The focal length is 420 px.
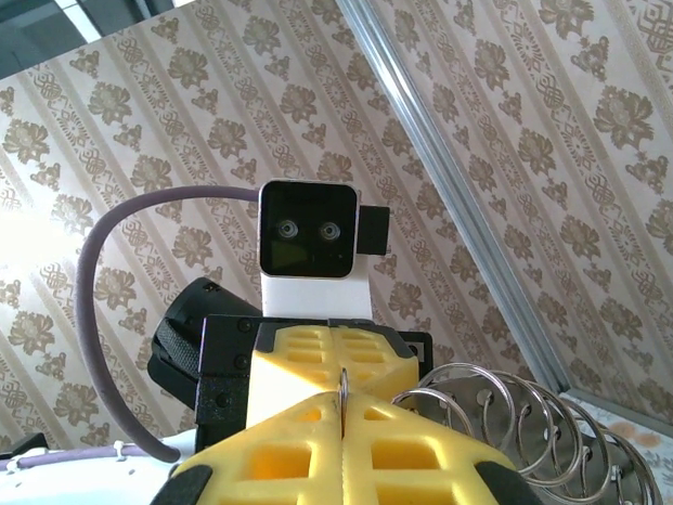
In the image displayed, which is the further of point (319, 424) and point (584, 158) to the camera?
point (584, 158)

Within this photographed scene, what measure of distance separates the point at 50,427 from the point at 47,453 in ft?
1.395

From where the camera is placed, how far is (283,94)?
0.755 metres

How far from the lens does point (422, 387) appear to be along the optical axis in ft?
0.402

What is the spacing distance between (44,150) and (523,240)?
2.624 feet

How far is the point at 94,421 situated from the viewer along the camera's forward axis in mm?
684

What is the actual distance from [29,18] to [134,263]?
2570 millimetres

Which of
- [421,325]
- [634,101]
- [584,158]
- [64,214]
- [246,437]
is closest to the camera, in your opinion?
[246,437]

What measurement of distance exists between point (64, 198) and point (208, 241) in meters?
0.236

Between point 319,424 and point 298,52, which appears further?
point 298,52

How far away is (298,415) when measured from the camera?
0.080 metres

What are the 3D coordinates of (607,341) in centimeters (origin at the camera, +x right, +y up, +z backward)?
(42.3, -13.9, -65.3)

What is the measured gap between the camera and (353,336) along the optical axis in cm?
15.4

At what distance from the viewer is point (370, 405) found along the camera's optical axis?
0.083m

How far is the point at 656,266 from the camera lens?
50.4cm

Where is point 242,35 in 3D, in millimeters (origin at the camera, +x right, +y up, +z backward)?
(-166, 383, -741)

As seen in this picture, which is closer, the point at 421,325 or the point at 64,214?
the point at 64,214

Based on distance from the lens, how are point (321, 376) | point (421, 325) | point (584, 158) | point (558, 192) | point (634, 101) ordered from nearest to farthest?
point (321, 376), point (634, 101), point (584, 158), point (558, 192), point (421, 325)

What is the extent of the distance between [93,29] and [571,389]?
2.950 m

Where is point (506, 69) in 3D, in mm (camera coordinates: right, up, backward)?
(226, 242, -556)

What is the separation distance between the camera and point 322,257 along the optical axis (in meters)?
0.183

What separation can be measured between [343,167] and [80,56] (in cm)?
46.8

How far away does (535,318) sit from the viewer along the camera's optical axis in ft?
2.627
